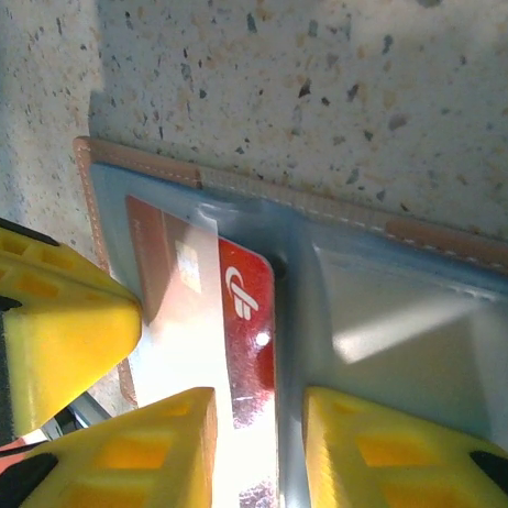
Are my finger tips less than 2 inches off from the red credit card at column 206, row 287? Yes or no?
Yes
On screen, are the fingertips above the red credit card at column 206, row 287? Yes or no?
No
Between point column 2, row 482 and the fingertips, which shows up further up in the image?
The fingertips
